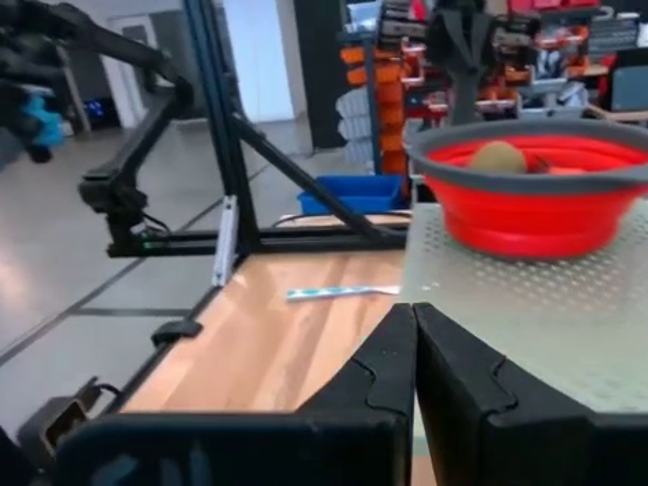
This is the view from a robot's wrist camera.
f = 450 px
does the camera sit more than 6 feet from the point at [189, 300] Answer: Yep.
If I'm looking through this camera, how far away is the point at [611, 212]? (Unit: feet) Answer: 0.9 feet.
Which would the camera see as farther away: the point at [96, 291] or the point at [586, 248]? Answer: The point at [96, 291].
Quick one: the point at [317, 87] or the point at [30, 362], which is farther out from the camera? Answer: The point at [317, 87].
